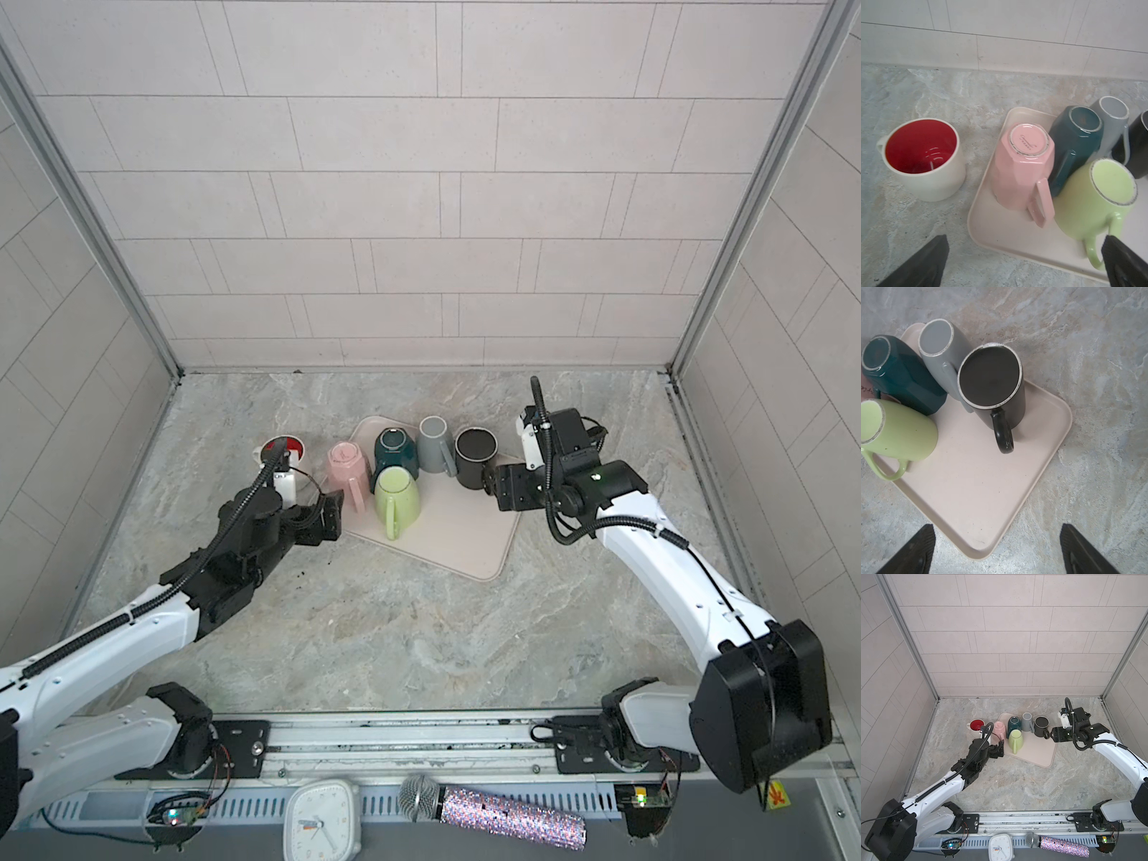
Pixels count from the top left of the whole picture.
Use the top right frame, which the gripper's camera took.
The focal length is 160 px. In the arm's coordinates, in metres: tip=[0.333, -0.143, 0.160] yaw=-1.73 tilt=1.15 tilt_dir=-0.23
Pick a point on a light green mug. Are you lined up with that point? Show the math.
Light green mug: at (1098, 204)
Spot straight below the gripper: (1005, 270)
Gap right in the picture ≈ 0.091 m
Gap up in the picture ≈ 0.048 m
Picture right, in the arm's axes = (cos(yaw), sin(yaw)) = (cos(-1.73), sin(-1.73)) = (-0.159, -0.987)
Picture up, in the arm's axes = (-sin(yaw), cos(yaw)) = (0.987, -0.159)
Move = gap right · picture right + gap up · picture up = 0.091 · (-0.159, -0.987) + 0.048 · (0.987, -0.159) = (0.033, -0.097) m
Target = tip + move = (0.333, -0.143) + (0.033, -0.097) = (0.366, -0.240) m
Distance to move = √(0.033² + (-0.097)²) = 0.102 m
Lined up (within 0.02 m)? 0.102 ≥ 0.02, so no
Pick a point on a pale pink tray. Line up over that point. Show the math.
Pale pink tray: at (1001, 234)
Spot straight below the gripper: (1005, 270)
Gap right in the picture ≈ -0.008 m
Gap up in the picture ≈ 0.039 m
Picture right, in the arm's axes = (cos(yaw), sin(yaw)) = (cos(-1.73), sin(-1.73)) = (-0.159, -0.987)
Picture up, in the arm's axes = (-sin(yaw), cos(yaw)) = (0.987, -0.159)
Move = gap right · picture right + gap up · picture up = -0.008 · (-0.159, -0.987) + 0.039 · (0.987, -0.159) = (0.040, 0.002) m
Target = tip + move = (0.333, -0.143) + (0.040, 0.002) = (0.373, -0.141) m
Distance to move = √(0.040² + 0.002²) = 0.040 m
Lined up before the move (within 0.02 m)? 0.040 ≥ 0.02, so no
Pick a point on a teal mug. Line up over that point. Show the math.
Teal mug: at (1075, 145)
Spot straight below the gripper: (1005, 270)
Gap right in the picture ≈ 0.078 m
Gap up in the picture ≈ 0.122 m
Picture right, in the arm's axes = (cos(yaw), sin(yaw)) = (cos(-1.73), sin(-1.73)) = (-0.159, -0.987)
Picture up, in the arm's axes = (-sin(yaw), cos(yaw)) = (0.987, -0.159)
Move = gap right · picture right + gap up · picture up = 0.078 · (-0.159, -0.987) + 0.122 · (0.987, -0.159) = (0.108, -0.096) m
Target = tip + move = (0.333, -0.143) + (0.108, -0.096) = (0.441, -0.239) m
Distance to move = √(0.108² + (-0.096)²) = 0.144 m
Lined up before the move (within 0.02 m)? 0.144 ≥ 0.02, so no
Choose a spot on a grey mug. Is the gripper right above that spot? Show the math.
Grey mug: at (1112, 117)
Spot straight below the gripper: (1005, 270)
Gap right in the picture ≈ 0.148 m
Gap up in the picture ≈ 0.177 m
Picture right, in the arm's axes = (cos(yaw), sin(yaw)) = (cos(-1.73), sin(-1.73)) = (-0.159, -0.987)
Picture up, in the arm's axes = (-sin(yaw), cos(yaw)) = (0.987, -0.159)
Move = gap right · picture right + gap up · picture up = 0.148 · (-0.159, -0.987) + 0.177 · (0.987, -0.159) = (0.151, -0.174) m
Target = tip + move = (0.333, -0.143) + (0.151, -0.174) = (0.484, -0.317) m
Distance to move = √(0.151² + (-0.174)²) = 0.230 m
Lined up (within 0.02 m)? 0.230 ≥ 0.02, so no
